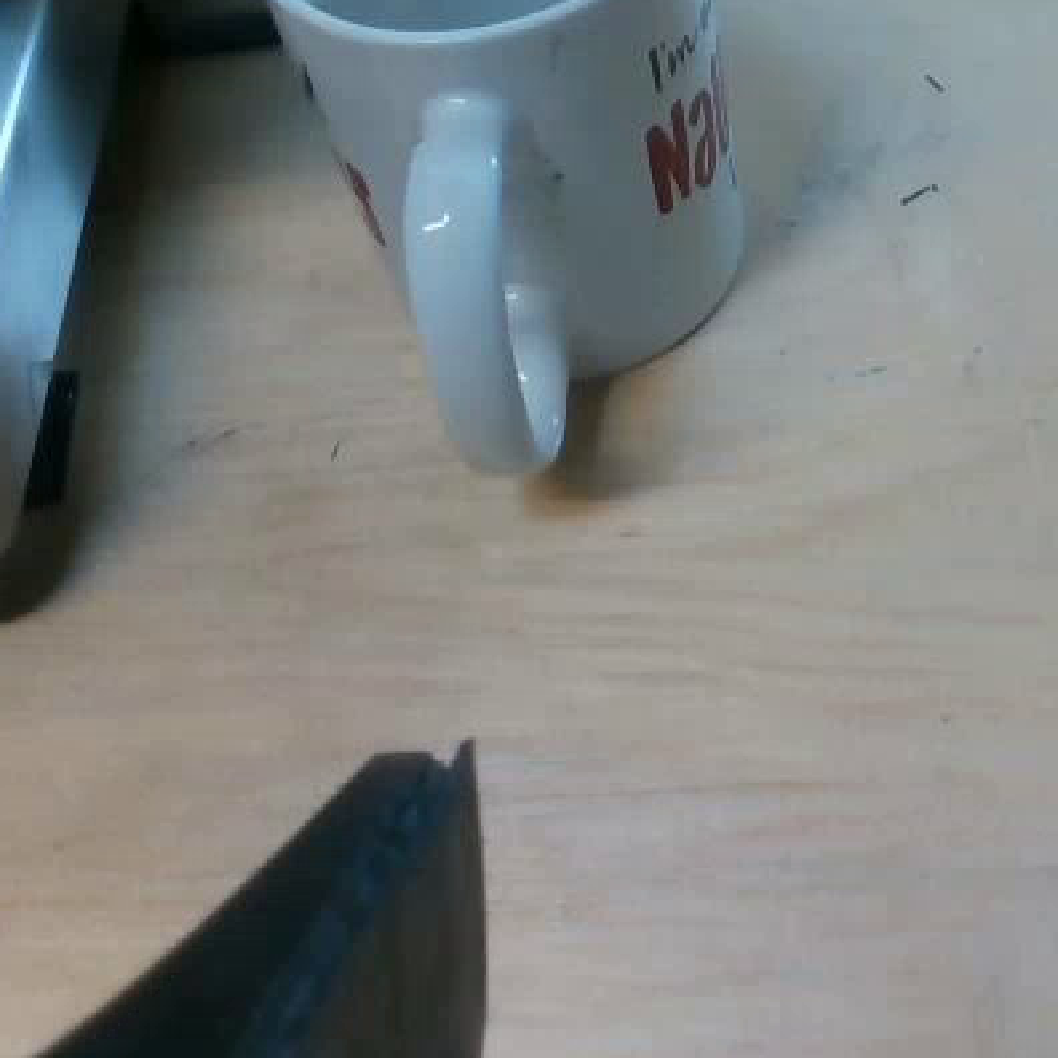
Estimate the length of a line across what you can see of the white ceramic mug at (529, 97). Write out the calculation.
Actual size ≈ 7.5 cm
Opposite edges: (347, 175), (714, 19)
Size in the image = √((714 - 347)² + (175 - 19)²) = 399 px
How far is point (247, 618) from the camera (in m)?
0.320
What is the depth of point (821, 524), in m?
0.321
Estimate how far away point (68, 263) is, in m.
0.348
